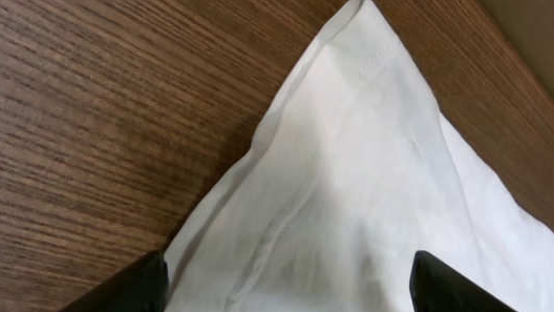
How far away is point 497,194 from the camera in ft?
0.649

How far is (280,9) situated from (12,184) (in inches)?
4.03

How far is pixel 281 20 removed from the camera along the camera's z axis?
0.129 metres

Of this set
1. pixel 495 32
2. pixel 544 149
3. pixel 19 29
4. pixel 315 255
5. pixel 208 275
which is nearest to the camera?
pixel 19 29

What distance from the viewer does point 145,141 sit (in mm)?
110

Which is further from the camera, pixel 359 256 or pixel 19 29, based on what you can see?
pixel 359 256

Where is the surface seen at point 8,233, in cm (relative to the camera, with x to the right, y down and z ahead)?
(-7.3, 2.1, 9.6)

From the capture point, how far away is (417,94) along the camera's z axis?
0.150 metres

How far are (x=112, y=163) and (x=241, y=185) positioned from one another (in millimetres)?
43

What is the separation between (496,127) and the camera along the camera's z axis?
7.89 inches

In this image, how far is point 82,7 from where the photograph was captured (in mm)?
99

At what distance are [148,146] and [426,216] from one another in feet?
0.442

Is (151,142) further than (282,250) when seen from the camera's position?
No

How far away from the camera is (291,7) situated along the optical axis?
0.428ft

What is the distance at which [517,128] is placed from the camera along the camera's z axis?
0.212 meters

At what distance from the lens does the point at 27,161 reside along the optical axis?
9.6cm

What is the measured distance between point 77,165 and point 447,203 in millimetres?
165

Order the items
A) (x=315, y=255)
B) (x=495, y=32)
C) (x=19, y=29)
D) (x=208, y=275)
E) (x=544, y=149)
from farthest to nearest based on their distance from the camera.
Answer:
(x=544, y=149) → (x=495, y=32) → (x=315, y=255) → (x=208, y=275) → (x=19, y=29)

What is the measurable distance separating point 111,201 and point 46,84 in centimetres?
3.8

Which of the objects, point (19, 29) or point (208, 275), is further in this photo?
point (208, 275)

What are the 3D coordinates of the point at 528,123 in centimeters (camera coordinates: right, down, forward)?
(16.7, -2.2, 21.7)

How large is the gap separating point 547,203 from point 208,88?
0.254 metres

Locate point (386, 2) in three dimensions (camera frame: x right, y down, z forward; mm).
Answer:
(51, -71, 152)
